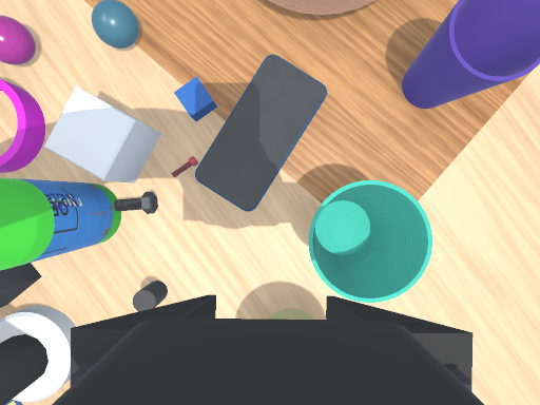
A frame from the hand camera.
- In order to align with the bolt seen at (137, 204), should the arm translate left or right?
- left
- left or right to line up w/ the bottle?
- left
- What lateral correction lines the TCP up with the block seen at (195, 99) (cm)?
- left by 7.1 centimeters
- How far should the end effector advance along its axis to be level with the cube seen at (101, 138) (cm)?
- 10.4 centimeters
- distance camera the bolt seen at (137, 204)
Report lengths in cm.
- 29.2 centimeters
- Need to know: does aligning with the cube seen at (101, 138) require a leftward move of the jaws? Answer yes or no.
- yes
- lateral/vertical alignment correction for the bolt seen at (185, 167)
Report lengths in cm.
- left by 8.5 centimeters; up by 8.3 centimeters
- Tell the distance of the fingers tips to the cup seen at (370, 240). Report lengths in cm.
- 17.5 centimeters
